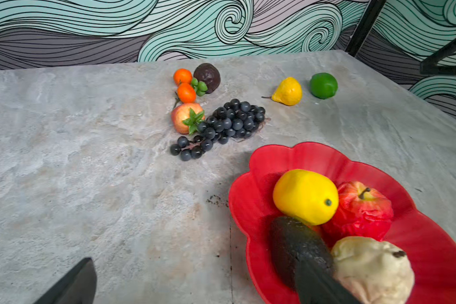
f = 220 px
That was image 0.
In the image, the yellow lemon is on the right.
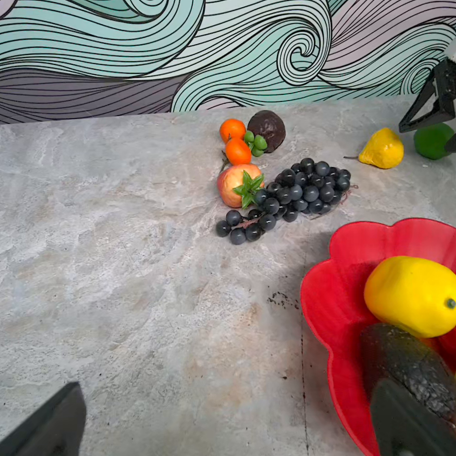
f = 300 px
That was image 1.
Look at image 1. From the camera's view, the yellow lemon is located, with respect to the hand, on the right.
